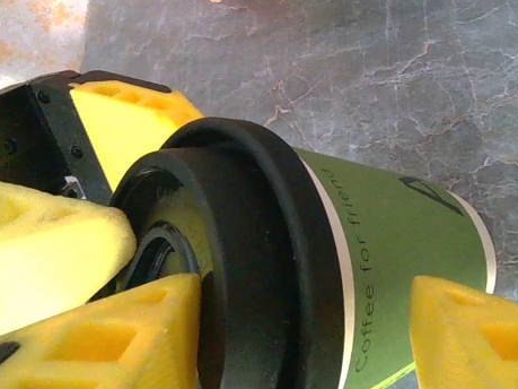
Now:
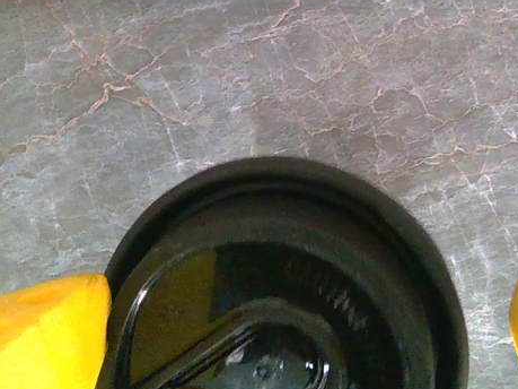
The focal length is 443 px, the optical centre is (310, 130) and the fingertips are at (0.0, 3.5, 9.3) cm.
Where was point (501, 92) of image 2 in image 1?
out of view
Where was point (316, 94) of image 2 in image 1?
[422, 149]
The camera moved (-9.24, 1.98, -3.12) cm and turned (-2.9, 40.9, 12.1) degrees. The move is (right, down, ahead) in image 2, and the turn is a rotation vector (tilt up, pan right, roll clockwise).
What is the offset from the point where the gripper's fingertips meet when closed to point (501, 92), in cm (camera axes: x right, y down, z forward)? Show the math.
Same point in image 1: out of view, so can't triangulate
Estimated depth ≈ 20.1 cm
Right of the camera = (x − centre x) × depth / focal length = (501 − 310) × 20.1 / 443 = 8.7 cm
Down from the camera = (y − centre y) × depth / focal length = (92 − 130) × 20.1 / 443 = -1.7 cm
Offset = (right, down, depth) − fingertips = (8.7, -1.7, 20.1) − (0.0, 3.5, 9.3) = (8.7, -5.2, 10.8) cm
Would the fingertips close on that exact spot? no
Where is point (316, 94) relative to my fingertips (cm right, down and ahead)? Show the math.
Same point in image 1: (422, 149)
Lens distortion: small
Corrected for the turn = (422, 149) rotated by (2.9, -40.9, -12.1) degrees = (89, 137)
Parallax in x = 89 − 316 = -227 px
Pixels from centre = 89 − 310 = -221 px
Depth = (focal length × move right − pixels from centre × move ahead) / parallax = (443 × (-9.24) − (-221) × (-3.12)) / (-227) = (-4093.32 − 689.52) / (-227) = -4782.84 / (-227) = 21.1 cm
Right of the camera = (x − centre x) × depth / focal length = (316 − 310) × 21.1 / 443 = 0.3 cm
Down from the camera = (y − centre y) × depth / focal length = (94 − 130) × 21.1 / 443 = -1.7 cm
Offset = (right, down, depth) − fingertips = (0.3, -1.7, 21.1) − (0.0, 3.5, 9.3) = (0.3, -5.2, 11.8) cm
Would the fingertips close on that exact spot? no
